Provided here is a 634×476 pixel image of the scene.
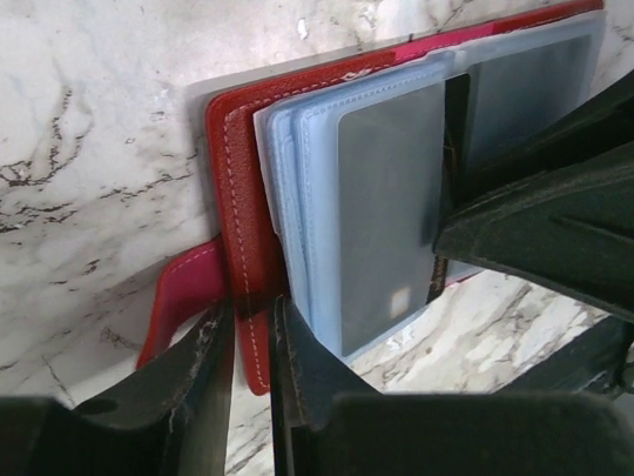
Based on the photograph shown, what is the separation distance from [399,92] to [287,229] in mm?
49

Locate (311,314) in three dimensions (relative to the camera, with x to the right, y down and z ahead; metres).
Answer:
(-0.002, 0.023, 0.156)

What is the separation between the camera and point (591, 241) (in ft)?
0.507

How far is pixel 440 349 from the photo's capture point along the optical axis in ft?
0.798

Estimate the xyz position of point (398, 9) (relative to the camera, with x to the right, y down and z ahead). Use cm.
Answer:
(2.2, -6.4, 14.4)

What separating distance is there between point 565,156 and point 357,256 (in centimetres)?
7.4

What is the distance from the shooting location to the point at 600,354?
1.269 feet

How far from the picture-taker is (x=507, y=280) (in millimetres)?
251

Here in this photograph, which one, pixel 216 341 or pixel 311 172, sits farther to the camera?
pixel 311 172

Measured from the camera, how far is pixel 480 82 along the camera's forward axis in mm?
161

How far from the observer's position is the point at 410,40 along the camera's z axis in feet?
0.496

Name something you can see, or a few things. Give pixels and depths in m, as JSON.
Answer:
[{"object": "red cover", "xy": [237, 209], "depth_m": 0.132}, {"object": "pockets", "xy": [388, 215], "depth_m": 0.160}]

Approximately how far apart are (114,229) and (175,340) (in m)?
0.038

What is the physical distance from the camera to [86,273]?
0.402ft

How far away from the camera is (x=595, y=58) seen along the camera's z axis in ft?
0.633

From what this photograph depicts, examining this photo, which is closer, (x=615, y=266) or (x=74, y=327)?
(x=74, y=327)

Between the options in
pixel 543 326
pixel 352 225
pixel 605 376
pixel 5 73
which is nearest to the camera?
pixel 5 73
